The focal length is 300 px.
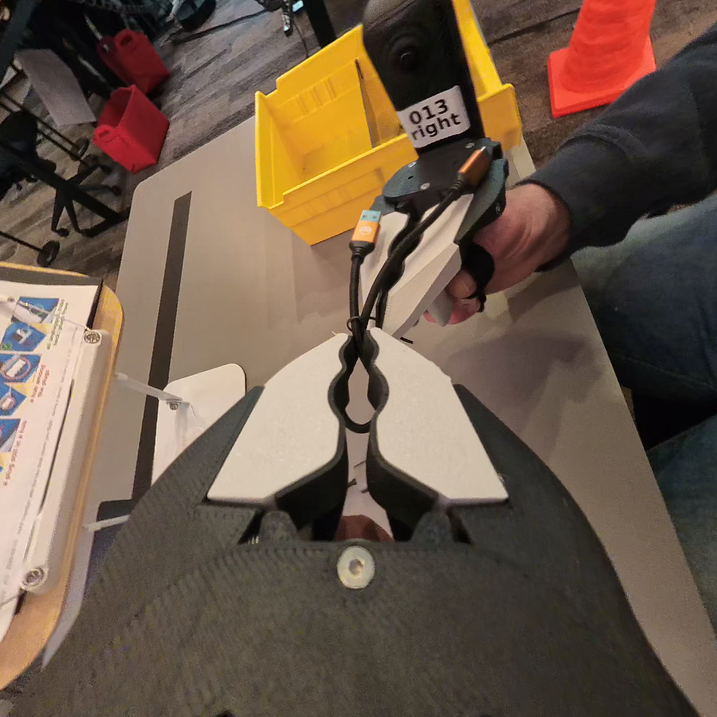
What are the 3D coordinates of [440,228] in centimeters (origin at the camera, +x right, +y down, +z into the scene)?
(4.4, -7.1, 16.3)

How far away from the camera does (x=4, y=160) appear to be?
1826 mm

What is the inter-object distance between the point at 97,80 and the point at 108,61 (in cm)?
25.8

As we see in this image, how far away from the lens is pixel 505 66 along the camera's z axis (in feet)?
4.14

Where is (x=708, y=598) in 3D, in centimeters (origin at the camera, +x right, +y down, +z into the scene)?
(29.0, 19.9, 24.9)

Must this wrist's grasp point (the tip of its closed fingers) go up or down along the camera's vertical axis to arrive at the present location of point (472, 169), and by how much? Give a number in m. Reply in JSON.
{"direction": "up", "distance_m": 0.095}

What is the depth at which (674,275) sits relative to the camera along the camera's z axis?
317 mm

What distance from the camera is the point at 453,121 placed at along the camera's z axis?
0.19 metres

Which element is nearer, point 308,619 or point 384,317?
point 308,619

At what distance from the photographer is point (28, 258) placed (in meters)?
2.60

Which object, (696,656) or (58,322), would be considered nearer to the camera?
(696,656)

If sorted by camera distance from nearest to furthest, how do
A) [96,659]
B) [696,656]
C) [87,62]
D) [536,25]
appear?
1. [96,659]
2. [696,656]
3. [536,25]
4. [87,62]

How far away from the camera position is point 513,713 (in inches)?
1.43

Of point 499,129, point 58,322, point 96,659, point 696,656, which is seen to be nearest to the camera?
point 96,659

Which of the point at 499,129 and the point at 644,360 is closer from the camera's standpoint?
the point at 499,129

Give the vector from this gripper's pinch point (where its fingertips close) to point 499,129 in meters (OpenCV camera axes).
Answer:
(0.146, -0.226, 0.168)

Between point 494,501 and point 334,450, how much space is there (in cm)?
3.7

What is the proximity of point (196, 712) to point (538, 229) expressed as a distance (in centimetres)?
27.2

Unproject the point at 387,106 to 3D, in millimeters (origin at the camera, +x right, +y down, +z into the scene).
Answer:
(44, -374, 447)

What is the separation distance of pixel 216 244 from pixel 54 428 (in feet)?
1.26

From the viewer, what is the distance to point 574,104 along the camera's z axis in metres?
1.05

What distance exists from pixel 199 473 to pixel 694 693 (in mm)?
358

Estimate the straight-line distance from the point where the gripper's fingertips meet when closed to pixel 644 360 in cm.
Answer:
38.3

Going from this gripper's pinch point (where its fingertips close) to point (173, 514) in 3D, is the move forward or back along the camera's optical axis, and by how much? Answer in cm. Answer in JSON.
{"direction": "back", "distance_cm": 8.2}

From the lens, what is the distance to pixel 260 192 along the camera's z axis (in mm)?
363

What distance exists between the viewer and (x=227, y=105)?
201.3 centimetres

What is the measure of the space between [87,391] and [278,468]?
0.970ft
